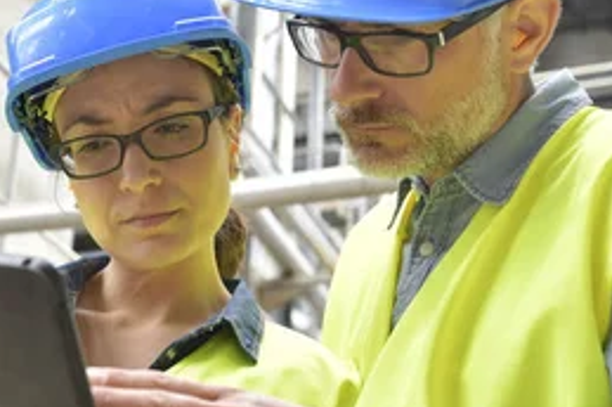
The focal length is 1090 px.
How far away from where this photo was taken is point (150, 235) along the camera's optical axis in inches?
50.2

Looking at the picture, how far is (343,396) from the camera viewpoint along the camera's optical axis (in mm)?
1224

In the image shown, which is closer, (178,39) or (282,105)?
(178,39)

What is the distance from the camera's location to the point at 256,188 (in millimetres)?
3539

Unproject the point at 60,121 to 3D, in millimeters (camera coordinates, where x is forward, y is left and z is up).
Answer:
(1300, 298, 98)

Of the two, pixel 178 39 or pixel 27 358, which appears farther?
pixel 178 39

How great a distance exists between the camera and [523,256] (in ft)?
3.21

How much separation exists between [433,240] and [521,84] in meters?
0.18

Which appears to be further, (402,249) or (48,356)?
(402,249)

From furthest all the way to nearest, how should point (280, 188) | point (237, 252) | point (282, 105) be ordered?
point (282, 105) > point (280, 188) > point (237, 252)

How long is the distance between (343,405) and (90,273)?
16.8 inches

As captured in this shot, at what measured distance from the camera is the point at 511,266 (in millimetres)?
987

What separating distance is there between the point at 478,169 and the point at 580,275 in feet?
0.69

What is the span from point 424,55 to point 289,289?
4.28m

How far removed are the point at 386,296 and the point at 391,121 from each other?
0.22 m

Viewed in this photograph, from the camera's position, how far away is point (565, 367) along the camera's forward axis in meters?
0.89

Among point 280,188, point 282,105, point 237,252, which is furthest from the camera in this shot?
point 282,105

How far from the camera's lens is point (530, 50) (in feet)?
3.70

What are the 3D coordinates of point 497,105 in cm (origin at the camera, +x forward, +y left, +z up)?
(111, -19, 10)

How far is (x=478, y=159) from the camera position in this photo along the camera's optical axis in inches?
42.8

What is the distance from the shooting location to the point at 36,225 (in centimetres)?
351

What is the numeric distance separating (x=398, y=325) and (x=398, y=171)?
150mm

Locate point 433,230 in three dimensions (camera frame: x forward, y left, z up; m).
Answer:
(1.17, -0.13, -0.03)
